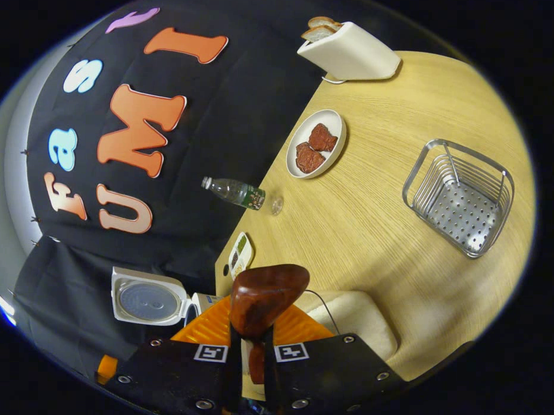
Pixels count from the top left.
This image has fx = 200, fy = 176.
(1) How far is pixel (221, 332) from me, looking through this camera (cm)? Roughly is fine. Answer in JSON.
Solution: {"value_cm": 8}
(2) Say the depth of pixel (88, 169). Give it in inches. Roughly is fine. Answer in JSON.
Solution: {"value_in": 19}
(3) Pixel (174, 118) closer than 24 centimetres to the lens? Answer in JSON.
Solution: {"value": false}
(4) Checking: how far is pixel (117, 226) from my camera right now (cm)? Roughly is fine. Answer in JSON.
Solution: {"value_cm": 69}
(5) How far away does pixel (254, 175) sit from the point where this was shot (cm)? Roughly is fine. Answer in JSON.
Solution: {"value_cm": 73}
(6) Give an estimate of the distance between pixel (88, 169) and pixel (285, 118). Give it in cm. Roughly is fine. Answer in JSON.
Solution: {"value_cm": 84}
